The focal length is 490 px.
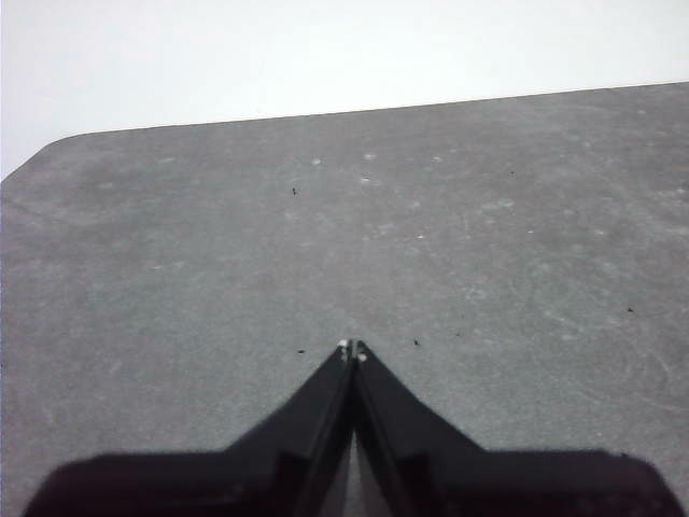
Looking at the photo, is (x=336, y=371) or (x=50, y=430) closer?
(x=336, y=371)

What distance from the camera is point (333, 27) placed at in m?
0.688

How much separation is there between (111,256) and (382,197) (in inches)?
10.08

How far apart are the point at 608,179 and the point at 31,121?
759mm

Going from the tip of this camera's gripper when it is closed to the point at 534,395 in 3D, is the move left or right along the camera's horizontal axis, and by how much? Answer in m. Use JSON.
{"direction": "right", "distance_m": 0.101}

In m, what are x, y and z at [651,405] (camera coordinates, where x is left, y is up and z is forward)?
(-0.160, -0.078, 0.263)

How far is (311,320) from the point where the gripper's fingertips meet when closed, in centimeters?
20.7

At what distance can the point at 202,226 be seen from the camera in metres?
0.461

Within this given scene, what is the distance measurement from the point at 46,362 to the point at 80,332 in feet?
0.097

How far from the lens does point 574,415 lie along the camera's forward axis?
26.0 cm

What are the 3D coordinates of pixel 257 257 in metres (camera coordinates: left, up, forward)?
(0.079, 0.001, 0.409)

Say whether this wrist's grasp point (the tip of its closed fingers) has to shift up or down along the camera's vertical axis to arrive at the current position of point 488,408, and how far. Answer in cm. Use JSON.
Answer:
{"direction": "down", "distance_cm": 5.4}

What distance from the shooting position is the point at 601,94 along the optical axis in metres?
0.764

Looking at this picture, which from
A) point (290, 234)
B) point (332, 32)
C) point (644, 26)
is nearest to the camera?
point (290, 234)

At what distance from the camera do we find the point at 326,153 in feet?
1.995

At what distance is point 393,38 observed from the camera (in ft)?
2.317

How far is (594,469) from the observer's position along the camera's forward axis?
0.180ft

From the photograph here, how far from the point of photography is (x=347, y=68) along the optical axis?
0.720 meters

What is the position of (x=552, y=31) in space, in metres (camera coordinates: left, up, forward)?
(-0.297, 0.338, 0.729)

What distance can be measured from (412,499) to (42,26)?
31.05 inches

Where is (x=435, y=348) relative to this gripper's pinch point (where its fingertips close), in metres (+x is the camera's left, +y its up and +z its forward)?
(-0.052, -0.029, 0.175)

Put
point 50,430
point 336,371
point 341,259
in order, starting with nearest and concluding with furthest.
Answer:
point 336,371, point 50,430, point 341,259

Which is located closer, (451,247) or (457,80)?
(451,247)

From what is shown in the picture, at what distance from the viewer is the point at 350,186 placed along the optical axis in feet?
1.714

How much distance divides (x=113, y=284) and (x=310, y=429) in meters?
0.349

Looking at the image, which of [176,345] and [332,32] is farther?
[332,32]

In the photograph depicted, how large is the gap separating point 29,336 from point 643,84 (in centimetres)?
89.1
